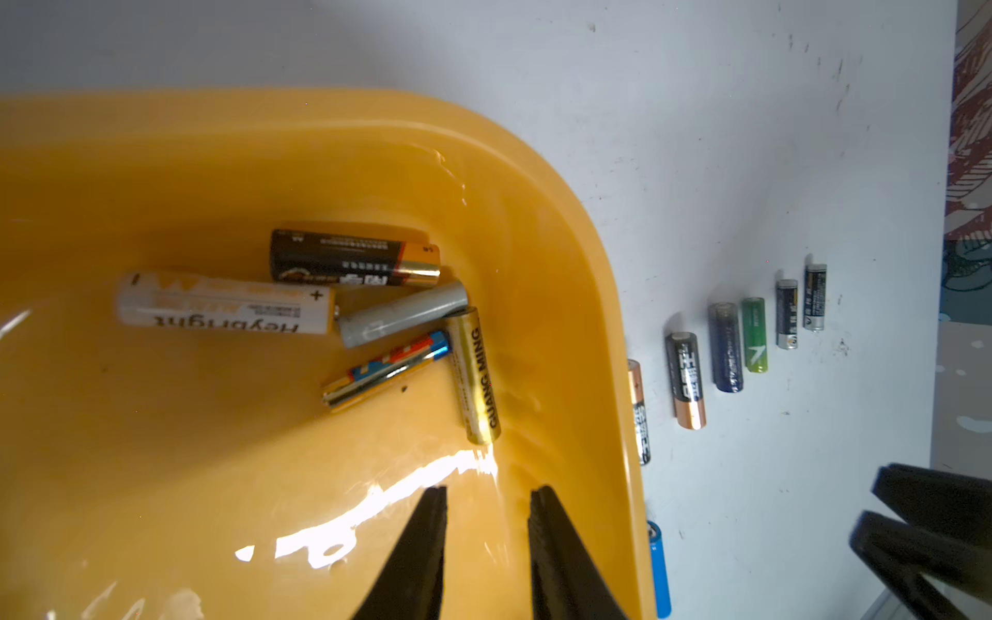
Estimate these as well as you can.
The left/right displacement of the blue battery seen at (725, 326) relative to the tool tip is 13 centimeters right.
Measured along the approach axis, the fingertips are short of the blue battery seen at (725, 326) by 10 centimeters.
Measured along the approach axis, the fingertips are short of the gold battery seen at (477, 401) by 4 centimeters.
